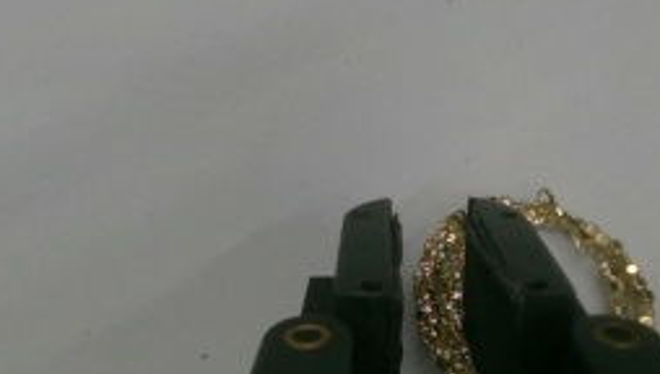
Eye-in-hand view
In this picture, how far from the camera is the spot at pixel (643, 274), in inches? That's 4.6 inches.
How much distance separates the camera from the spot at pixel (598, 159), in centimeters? Depth: 13.0 centimeters.
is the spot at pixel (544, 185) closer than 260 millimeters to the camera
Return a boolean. True
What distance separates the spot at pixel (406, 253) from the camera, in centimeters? That's 10.9 centimeters.
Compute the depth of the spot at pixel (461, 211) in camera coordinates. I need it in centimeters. Its depth is about 12.2 centimeters.
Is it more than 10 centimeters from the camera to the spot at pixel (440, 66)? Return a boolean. True
